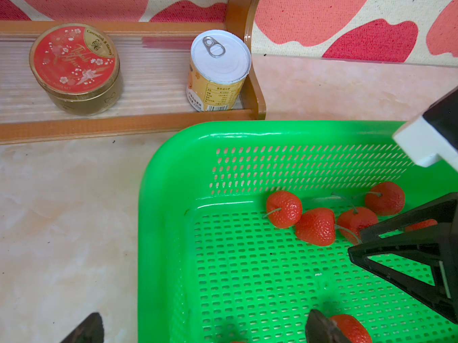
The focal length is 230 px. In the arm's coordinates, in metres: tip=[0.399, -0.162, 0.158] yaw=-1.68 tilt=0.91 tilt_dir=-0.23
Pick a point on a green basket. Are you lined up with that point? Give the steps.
Green basket: pixel (233, 280)
Spot straight below the gripper: (184, 313)
Error right in the image ≈ 0.053 m
Error up in the image ≈ 0.027 m
Image right, in the arm's axes = (cos(yaw), sin(yaw)) = (cos(-1.68), sin(-1.68)) = (-0.109, -0.994)
Image up, in the arm's axes = (-sin(yaw), cos(yaw)) = (0.994, -0.109)
Move = error right × image right + error up × image up = 0.053 × (-0.109, -0.994) + 0.027 × (0.994, -0.109) = (0.021, -0.056) m
Goal = tip + move = (0.399, -0.162) + (0.021, -0.056) = (0.420, -0.218) m
Length of the move = √(0.021² + (-0.056)²) = 0.060 m
Lined up (within 0.02 m)? 0.060 ≥ 0.02, so no
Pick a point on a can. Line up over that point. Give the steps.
Can: pixel (73, 52)
Spot straight below the gripper: (184, 313)
Error right in the image ≈ -0.139 m
Error up in the image ≈ 0.262 m
Image right, in the arm's axes = (cos(yaw), sin(yaw)) = (cos(-1.68), sin(-1.68)) = (-0.109, -0.994)
Image up, in the arm's axes = (-sin(yaw), cos(yaw)) = (0.994, -0.109)
Move = error right × image right + error up × image up = -0.139 × (-0.109, -0.994) + 0.262 × (0.994, -0.109) = (0.276, 0.110) m
Goal = tip + move = (0.399, -0.162) + (0.276, 0.110) = (0.675, -0.052) m
Length of the move = √(0.276² + 0.110²) = 0.297 m
Already lined up (within 0.02 m)? 0.297 ≥ 0.02, so no
